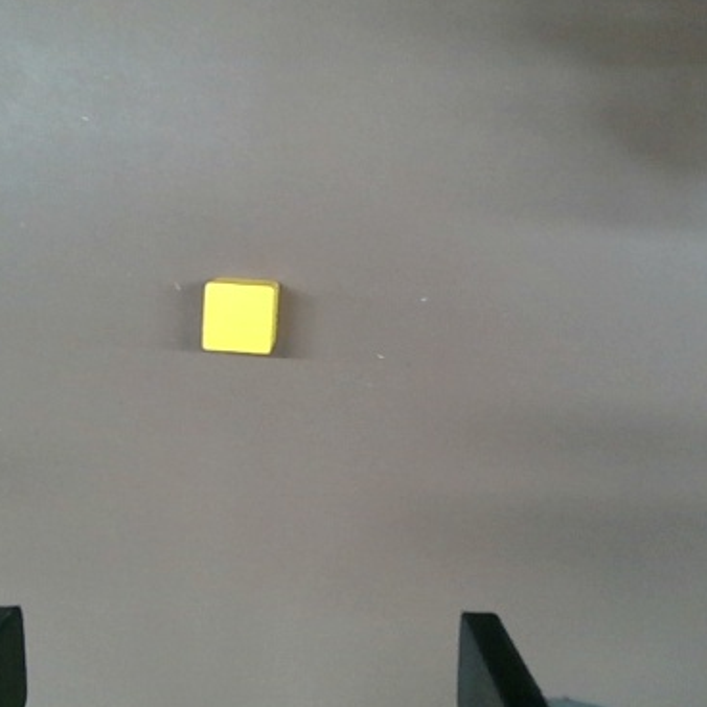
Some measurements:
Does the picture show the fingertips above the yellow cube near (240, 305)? No.
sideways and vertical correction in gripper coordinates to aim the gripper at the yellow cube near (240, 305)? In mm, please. It's 27 millimetres to the left and 56 millimetres up.
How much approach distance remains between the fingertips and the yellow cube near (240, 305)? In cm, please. That'd be 37.8 centimetres.
